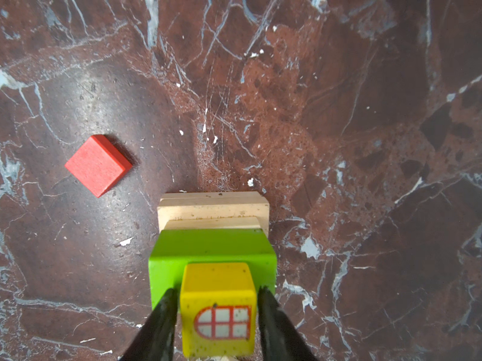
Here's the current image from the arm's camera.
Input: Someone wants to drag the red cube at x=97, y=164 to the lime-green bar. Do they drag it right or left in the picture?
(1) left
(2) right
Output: 2
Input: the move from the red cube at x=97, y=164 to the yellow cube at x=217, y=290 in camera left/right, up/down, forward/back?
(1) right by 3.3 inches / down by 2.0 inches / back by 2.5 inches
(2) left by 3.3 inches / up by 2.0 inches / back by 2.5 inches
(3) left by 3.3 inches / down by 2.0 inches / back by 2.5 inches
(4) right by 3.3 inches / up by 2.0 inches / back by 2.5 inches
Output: 1
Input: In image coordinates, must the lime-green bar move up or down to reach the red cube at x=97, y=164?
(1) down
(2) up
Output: 2
